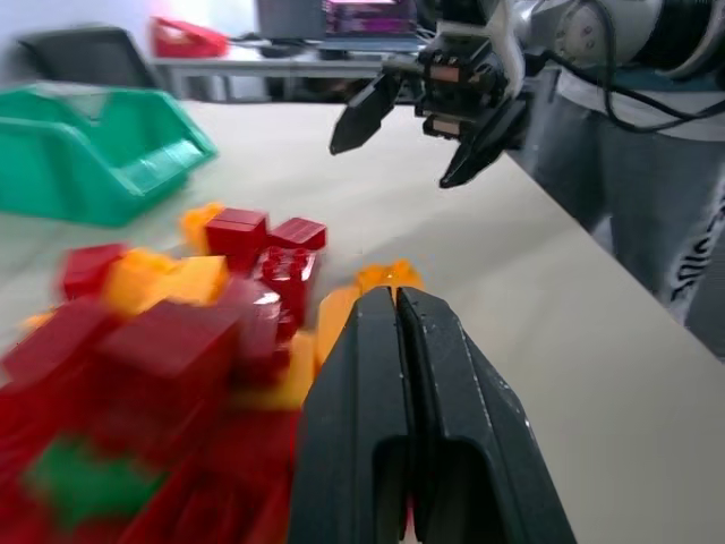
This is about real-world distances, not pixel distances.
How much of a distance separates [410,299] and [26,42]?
1136 mm

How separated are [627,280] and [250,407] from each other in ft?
0.874

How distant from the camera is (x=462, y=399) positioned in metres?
0.062

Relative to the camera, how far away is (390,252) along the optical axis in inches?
12.36

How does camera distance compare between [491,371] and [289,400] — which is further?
[289,400]

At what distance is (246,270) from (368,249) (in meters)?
0.091

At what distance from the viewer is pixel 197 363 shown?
13.8 centimetres

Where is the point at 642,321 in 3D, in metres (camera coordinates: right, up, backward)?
(0.168, -0.028, -0.265)

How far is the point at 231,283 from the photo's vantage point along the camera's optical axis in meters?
0.211

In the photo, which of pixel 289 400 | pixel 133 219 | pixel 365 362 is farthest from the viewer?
pixel 133 219

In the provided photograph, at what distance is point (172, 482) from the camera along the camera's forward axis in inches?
5.09

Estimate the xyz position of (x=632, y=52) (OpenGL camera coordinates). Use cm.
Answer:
(19.6, 16.1, -31.9)

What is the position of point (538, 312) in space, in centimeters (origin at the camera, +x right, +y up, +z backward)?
(10.5, -2.3, -26.7)

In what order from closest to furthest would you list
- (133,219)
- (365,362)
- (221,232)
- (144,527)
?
(365,362) < (144,527) < (221,232) < (133,219)

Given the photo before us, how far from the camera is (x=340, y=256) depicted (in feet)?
1.013

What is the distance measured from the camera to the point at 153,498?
12.7 centimetres

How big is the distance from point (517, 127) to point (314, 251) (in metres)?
0.155

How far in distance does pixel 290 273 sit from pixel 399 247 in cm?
10.1

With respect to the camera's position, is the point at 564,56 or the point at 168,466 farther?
the point at 564,56

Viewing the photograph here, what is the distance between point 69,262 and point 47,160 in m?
0.152

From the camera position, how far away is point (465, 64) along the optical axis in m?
0.279

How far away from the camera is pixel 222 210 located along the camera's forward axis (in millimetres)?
285

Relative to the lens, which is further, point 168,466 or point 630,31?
point 630,31
